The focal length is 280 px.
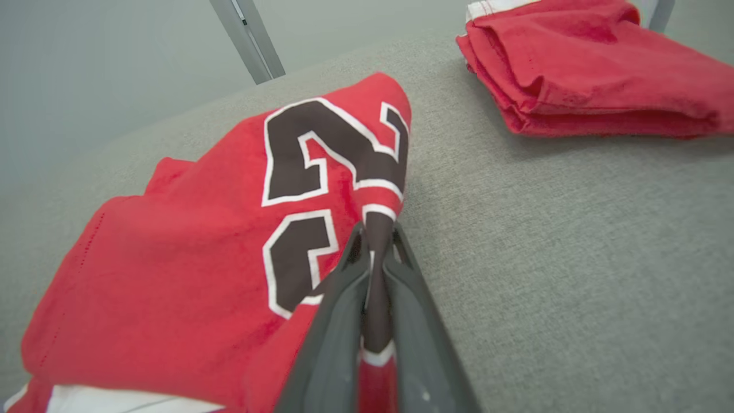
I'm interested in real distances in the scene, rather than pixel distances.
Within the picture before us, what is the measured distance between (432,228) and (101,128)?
0.84 metres

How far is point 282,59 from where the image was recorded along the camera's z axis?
63.2cm

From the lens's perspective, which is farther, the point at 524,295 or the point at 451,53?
the point at 451,53

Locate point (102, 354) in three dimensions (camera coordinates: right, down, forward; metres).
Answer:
(-0.121, 0.069, 0.124)

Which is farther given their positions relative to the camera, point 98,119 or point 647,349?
point 98,119

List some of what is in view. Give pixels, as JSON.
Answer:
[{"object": "red shirt", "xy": [171, 257]}]

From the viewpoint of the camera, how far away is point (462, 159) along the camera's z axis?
182 millimetres

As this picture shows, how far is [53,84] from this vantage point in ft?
1.81

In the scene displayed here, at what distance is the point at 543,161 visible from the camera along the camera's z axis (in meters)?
0.17

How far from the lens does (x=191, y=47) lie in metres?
0.57

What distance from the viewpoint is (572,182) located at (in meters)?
0.15

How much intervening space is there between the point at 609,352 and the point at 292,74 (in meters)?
0.38

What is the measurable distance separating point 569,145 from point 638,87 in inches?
1.66

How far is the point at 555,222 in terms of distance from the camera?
0.14 metres

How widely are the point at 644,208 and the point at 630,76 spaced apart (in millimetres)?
71

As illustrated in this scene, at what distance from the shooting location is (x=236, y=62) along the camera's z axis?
0.61m

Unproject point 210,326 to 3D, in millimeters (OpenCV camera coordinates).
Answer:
(-67, 52, 121)

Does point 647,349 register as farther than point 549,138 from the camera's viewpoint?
No
